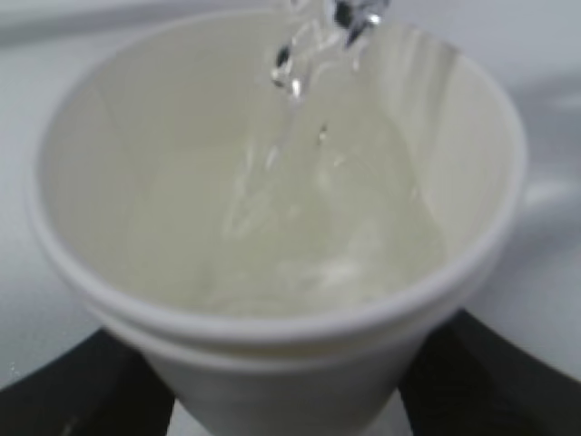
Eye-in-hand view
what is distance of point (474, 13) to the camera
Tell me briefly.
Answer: From where the picture was taken, point (474, 13) is about 36.1cm away.
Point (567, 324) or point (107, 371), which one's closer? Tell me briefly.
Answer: The nearer to the camera, of point (107, 371) and point (567, 324), is point (107, 371).
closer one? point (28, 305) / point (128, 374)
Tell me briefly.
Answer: The nearer to the camera, of point (28, 305) and point (128, 374), is point (128, 374).
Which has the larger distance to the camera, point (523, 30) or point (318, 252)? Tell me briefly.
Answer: Between point (523, 30) and point (318, 252), the one lying at greater depth is point (523, 30).
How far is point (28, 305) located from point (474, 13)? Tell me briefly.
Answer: From point (28, 305) to point (474, 13) it is 36.5cm.
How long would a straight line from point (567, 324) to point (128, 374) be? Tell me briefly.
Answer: Point (128, 374) lies at a distance from point (567, 324) of about 14.0cm.
